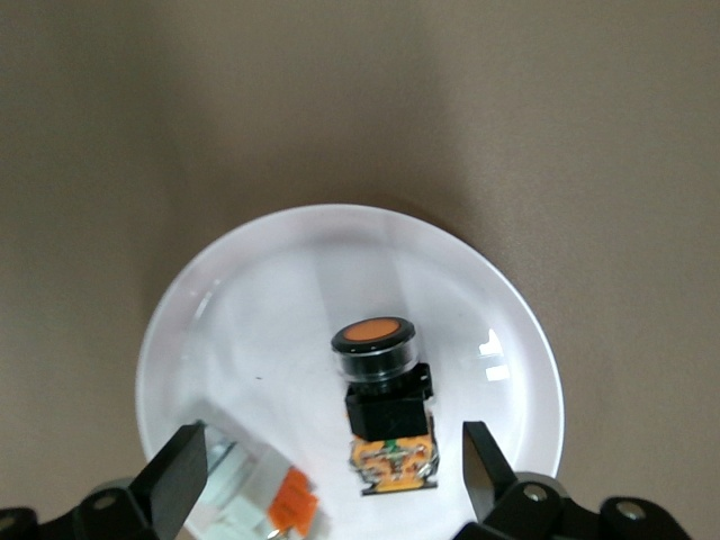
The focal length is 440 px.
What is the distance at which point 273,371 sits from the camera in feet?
0.661

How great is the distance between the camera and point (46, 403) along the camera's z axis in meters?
0.223

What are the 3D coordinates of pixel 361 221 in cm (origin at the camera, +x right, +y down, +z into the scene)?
(0.0, -2.1, 18.0)

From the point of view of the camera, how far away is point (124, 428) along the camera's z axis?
0.220 m

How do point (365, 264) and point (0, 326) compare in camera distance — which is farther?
point (0, 326)

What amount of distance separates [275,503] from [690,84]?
0.239m

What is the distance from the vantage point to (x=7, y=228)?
211mm

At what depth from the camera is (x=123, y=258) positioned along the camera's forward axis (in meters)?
0.207

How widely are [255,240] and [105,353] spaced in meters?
0.103

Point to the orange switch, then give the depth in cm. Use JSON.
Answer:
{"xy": [383, 399], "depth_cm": 17.1}

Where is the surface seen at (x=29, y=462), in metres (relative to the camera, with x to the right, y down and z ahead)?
(-0.177, 0.102, 0.230)

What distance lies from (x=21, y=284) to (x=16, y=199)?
0.136ft

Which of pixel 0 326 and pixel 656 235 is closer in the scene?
pixel 656 235

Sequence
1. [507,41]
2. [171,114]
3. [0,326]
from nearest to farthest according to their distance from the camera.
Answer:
[507,41] < [171,114] < [0,326]

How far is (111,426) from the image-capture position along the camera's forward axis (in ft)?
0.725

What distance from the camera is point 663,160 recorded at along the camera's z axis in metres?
0.173

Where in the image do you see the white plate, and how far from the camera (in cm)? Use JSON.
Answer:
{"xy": [281, 293], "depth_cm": 19.4}

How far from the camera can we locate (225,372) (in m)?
0.204

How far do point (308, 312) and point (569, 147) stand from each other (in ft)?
0.426
